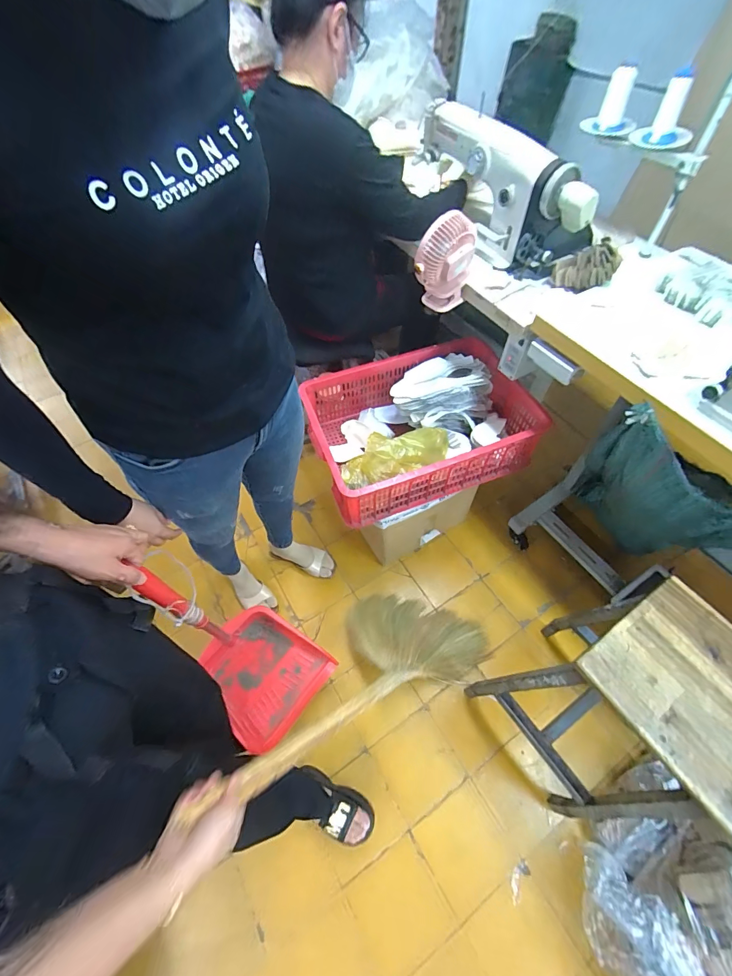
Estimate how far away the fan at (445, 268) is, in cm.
90.3
